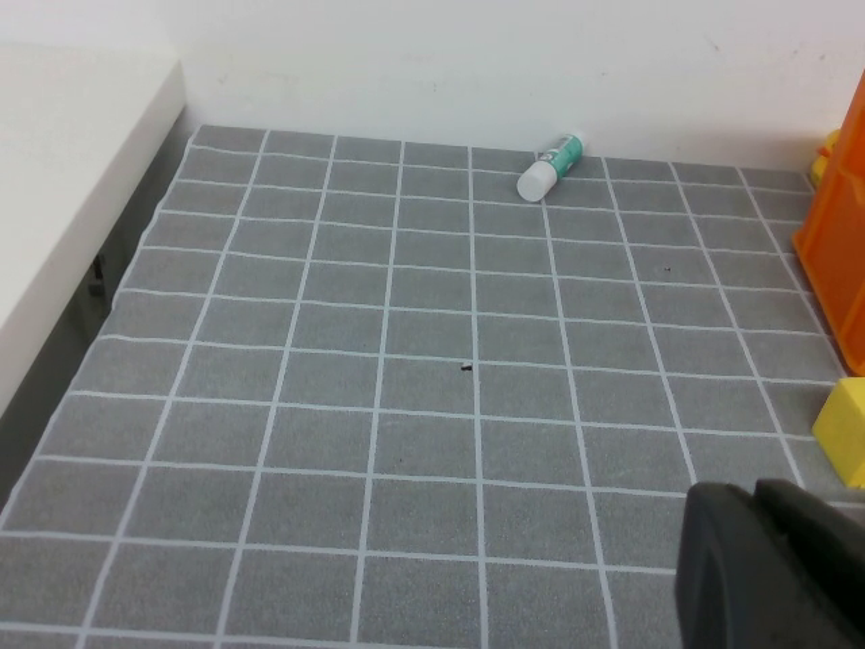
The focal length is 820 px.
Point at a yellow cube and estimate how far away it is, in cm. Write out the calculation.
Position in the image: (839, 426)
Edge pixels: (838, 381), (838, 473)
Apparent size = 473 − 381 = 92 px
Real size ≈ 4.1 cm
Depth = focal length × real size ÷ apparent size = 820 × 4.1 ÷ 92 = 36.5 cm
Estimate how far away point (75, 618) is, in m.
0.283
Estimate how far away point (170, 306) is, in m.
0.411
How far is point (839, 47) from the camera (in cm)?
52.4
